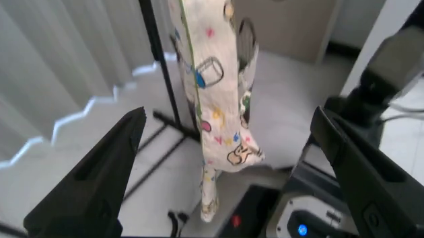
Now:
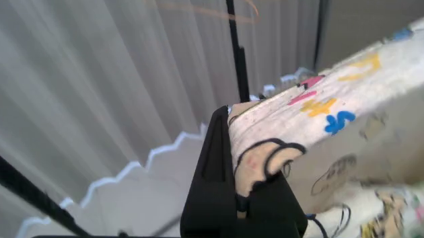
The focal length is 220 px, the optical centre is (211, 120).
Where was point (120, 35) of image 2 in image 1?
out of view
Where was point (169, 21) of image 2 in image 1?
out of view
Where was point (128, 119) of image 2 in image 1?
[11, 83]
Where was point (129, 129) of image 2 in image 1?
[16, 96]
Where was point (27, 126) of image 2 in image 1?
out of view
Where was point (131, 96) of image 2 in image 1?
[9, 52]
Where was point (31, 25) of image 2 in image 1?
out of view
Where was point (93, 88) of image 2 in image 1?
out of view
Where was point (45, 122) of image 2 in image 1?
out of view
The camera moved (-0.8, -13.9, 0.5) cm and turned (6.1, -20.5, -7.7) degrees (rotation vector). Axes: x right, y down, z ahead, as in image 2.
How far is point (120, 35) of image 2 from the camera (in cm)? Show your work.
In image 1: out of view, so can't triangulate
Depth by eye ~ 103.8 cm
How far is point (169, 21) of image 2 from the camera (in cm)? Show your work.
In image 1: out of view, so can't triangulate
Depth by eye ~ 111.3 cm
